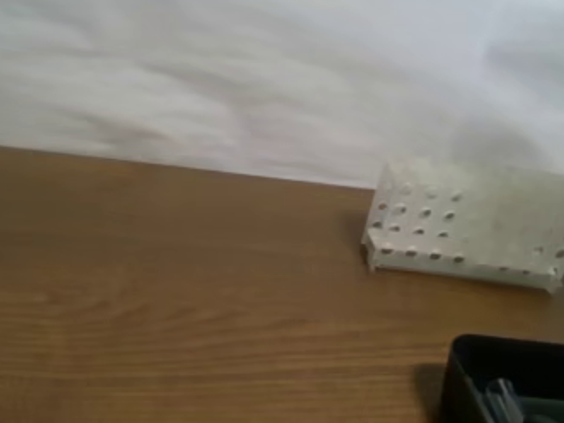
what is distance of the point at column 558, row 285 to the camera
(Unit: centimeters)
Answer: The point at column 558, row 285 sits about 52.4 cm away.
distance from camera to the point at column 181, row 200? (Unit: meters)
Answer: It's 0.558 m away.
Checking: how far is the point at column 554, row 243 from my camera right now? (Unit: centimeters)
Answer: Maybe 50.4 cm.
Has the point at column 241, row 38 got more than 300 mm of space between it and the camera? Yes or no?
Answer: yes
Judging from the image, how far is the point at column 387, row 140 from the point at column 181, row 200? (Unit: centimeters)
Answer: It comes to 24.6 cm.
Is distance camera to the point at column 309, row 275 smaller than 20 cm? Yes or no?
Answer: no
